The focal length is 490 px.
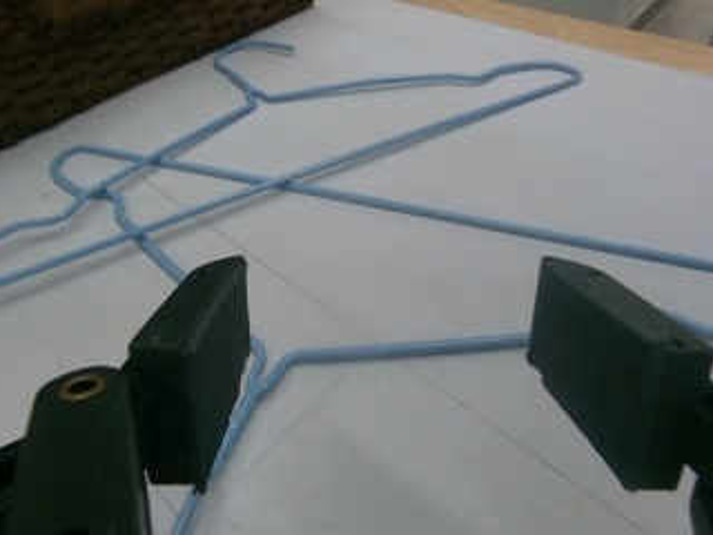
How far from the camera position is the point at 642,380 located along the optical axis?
0.237 feet

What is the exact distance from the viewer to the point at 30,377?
0.636 feet

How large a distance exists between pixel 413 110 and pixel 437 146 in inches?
1.69

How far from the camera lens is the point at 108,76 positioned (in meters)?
0.340

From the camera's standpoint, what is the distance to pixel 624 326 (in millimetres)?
76

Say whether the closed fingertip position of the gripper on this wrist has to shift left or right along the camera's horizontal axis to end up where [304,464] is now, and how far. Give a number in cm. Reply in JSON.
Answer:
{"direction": "left", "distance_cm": 2.4}

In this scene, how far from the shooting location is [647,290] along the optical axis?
207mm

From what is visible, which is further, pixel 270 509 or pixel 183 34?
pixel 183 34

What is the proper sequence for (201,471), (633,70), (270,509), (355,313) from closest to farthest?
(201,471), (270,509), (355,313), (633,70)

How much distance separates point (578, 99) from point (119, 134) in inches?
11.83

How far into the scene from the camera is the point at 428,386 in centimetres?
18.3

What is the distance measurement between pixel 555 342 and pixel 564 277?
0.013 m

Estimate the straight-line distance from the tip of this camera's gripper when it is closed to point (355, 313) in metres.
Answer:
0.096

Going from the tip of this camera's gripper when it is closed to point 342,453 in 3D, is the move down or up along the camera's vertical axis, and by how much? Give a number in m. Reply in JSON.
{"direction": "down", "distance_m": 0.058}

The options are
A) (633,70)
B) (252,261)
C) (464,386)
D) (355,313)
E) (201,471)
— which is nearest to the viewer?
(201,471)

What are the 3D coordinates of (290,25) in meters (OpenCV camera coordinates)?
(-0.057, -0.211, 0.419)

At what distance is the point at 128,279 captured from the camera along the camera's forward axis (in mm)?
228

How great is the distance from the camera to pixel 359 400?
0.180 meters

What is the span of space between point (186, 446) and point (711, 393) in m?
0.075

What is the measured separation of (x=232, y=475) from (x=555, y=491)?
10.6cm

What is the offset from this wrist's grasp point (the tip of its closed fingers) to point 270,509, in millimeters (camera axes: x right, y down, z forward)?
(-34, 72, 43)

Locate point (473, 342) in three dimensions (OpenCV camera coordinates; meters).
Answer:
(0.046, 0.029, 0.192)

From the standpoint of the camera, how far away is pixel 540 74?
0.337 meters

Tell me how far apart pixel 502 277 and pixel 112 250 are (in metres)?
0.191

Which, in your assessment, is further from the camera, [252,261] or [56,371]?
[252,261]

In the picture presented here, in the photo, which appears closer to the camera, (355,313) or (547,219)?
(355,313)

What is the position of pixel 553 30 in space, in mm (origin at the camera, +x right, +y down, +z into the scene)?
(175, -211, 431)
